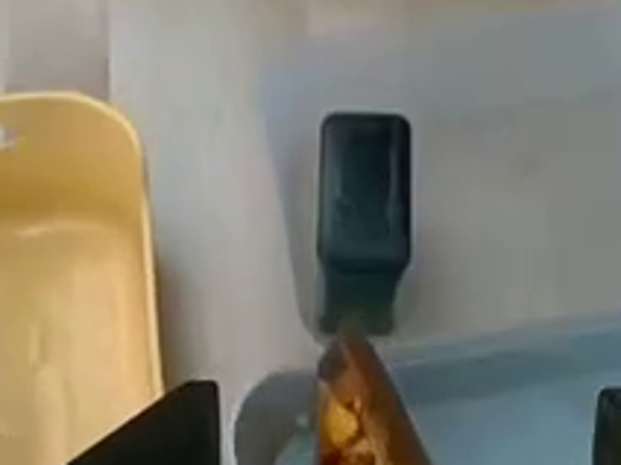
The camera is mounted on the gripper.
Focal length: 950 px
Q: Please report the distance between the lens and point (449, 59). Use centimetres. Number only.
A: 44.2
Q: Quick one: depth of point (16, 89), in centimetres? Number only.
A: 43.6
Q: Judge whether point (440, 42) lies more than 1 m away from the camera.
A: No
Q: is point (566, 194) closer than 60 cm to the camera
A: Yes
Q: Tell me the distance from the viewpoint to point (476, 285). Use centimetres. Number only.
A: 40.0
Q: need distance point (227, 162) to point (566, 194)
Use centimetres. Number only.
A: 15.0
